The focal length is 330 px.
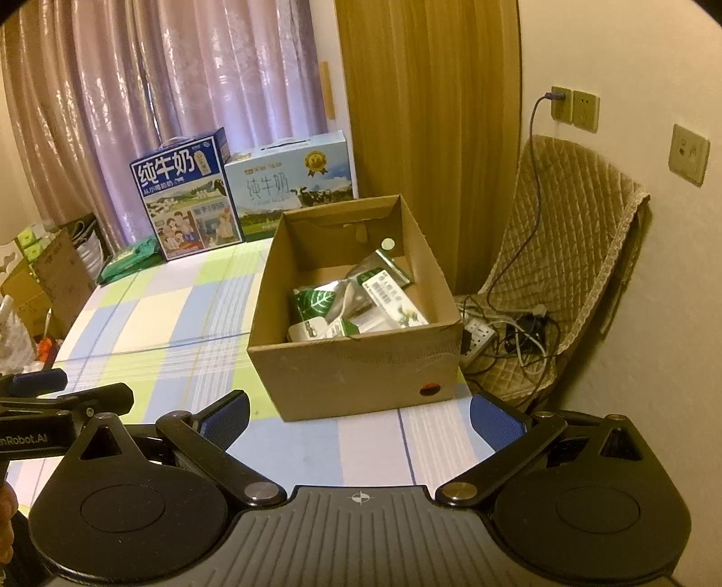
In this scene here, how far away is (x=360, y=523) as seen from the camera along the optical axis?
0.160 ft

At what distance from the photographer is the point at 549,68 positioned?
0.585 metres

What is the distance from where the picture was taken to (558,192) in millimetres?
663

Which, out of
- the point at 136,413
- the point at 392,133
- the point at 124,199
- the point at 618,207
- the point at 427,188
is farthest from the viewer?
the point at 124,199

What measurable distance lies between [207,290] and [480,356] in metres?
0.692

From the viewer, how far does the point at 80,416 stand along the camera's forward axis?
0.122 meters

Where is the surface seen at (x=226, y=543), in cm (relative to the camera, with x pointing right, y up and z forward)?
(-2.1, -3.6, 4.1)

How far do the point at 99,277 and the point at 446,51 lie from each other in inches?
42.26

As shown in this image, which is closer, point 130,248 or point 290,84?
point 130,248

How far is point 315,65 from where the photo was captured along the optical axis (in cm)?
122.4

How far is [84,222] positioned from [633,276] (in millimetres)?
2209

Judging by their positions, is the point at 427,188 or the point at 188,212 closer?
the point at 188,212

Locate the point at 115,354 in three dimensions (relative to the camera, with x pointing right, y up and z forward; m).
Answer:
(-0.468, -0.080, 0.524)

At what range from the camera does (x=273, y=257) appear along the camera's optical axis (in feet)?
1.529

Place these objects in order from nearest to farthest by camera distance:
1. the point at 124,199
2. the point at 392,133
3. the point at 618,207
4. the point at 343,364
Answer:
1. the point at 343,364
2. the point at 618,207
3. the point at 392,133
4. the point at 124,199

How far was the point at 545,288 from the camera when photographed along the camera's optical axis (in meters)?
0.773

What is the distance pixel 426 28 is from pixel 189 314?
2.808 feet

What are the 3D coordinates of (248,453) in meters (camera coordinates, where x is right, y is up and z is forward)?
(-0.131, -0.168, 0.364)

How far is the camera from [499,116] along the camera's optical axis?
2.551ft

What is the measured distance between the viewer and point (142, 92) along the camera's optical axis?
3.598 feet

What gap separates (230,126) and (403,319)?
1.461 meters

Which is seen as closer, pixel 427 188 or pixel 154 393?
pixel 154 393

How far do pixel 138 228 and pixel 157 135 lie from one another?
1.768 ft
